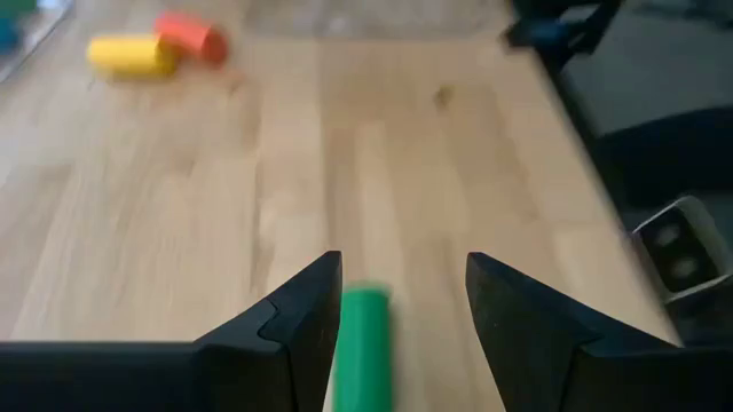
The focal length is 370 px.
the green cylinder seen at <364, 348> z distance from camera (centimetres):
18
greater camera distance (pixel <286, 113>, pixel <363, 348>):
pixel <286, 113>
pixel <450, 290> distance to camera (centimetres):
22
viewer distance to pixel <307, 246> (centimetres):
24
